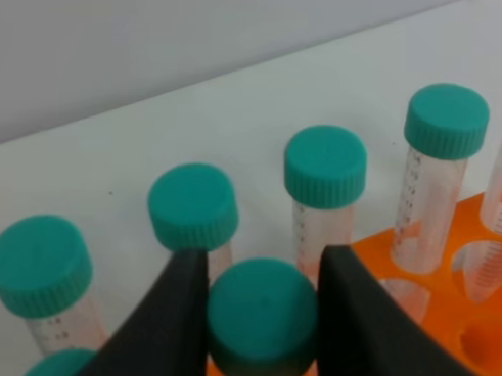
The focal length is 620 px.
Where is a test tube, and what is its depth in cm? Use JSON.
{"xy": [263, 317], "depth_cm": 10.8}
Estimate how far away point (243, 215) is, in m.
0.308
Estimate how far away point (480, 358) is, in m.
0.209
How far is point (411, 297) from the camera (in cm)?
22.5
